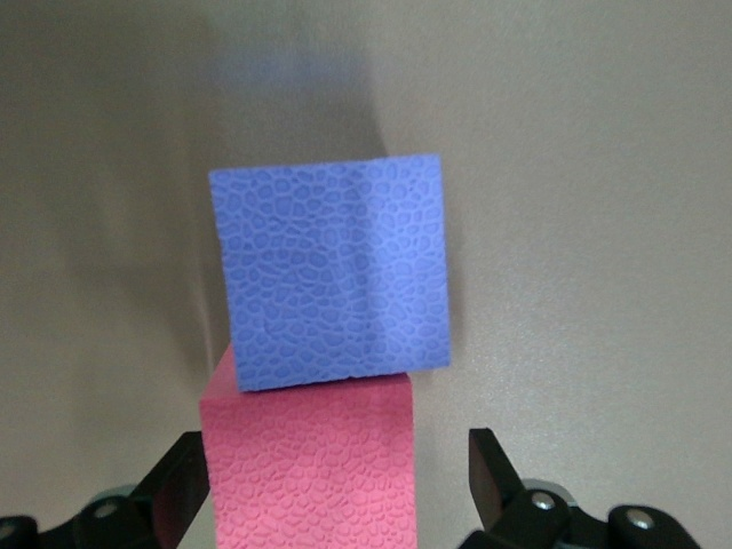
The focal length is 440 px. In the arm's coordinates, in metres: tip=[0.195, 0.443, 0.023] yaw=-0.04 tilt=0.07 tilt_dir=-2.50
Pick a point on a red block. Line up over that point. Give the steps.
Red block: pixel (309, 469)
Going straight down, the gripper lands at: (339, 437)
Gap right in the image ≈ -0.003 m
Gap up in the image ≈ 0.012 m, after correcting for the viewing angle (in raw pixels, the point is below the landing spot)
Image right, in the arm's axes = (cos(yaw), sin(yaw)) = (cos(-0.04), sin(-0.04)) = (0.999, -0.040)
Image up, in the arm's axes = (-sin(yaw), cos(yaw)) = (0.040, 0.999)
Move = gap right × image right + gap up × image up = -0.003 × (0.999, -0.040) + 0.012 × (0.040, 0.999) = (-0.003, 0.012) m
New position = tip + move = (0.195, 0.443) + (-0.003, 0.012) = (0.192, 0.455) m
Length of the move = √((-0.003)² + 0.012²) = 0.012 m
Already lined up (within 0.02 m)? 0.012 < 0.02, so yes
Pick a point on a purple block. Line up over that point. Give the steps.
Purple block: pixel (332, 275)
Going straight down, the gripper lands at: (339, 437)
Gap right in the image ≈ 0.004 m
Gap up in the image ≈ 0.067 m
Image right, in the arm's axes = (cos(yaw), sin(yaw)) = (cos(-0.04), sin(-0.04)) = (0.999, -0.040)
Image up, in the arm's axes = (-sin(yaw), cos(yaw)) = (0.040, 0.999)
Move = gap right × image right + gap up × image up = 0.004 × (0.999, -0.040) + 0.067 × (0.040, 0.999) = (0.007, 0.067) m
New position = tip + move = (0.195, 0.443) + (0.007, 0.067) = (0.202, 0.510) m
Length of the move = √(0.007² + 0.067²) = 0.067 m
Already lined up (within 0.02 m)? 0.067 ≥ 0.02, so no
